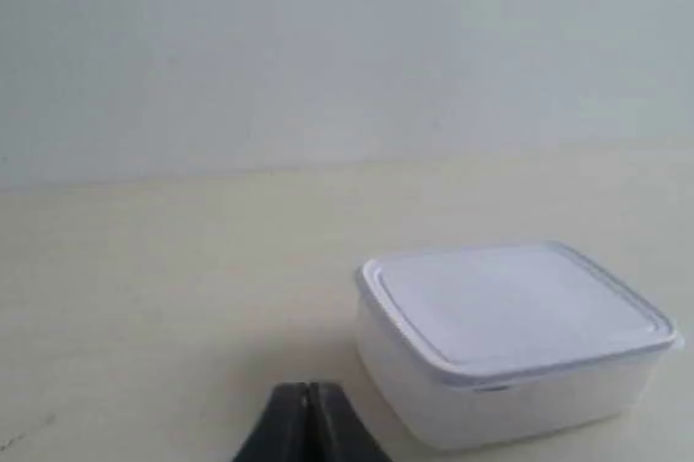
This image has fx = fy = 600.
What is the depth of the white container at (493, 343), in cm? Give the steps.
Real size ≈ 19.7 cm
Opposite edges: (361, 356), (676, 332)
Apparent size = √((676 - 361)² + (356 - 332)²) = 316 px
Depth = focal length · real size / apparent size = 600 · 19.7 / 316 = 37.4 cm
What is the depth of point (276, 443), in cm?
9.1
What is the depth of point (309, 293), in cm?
50.8
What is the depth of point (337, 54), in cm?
66.0
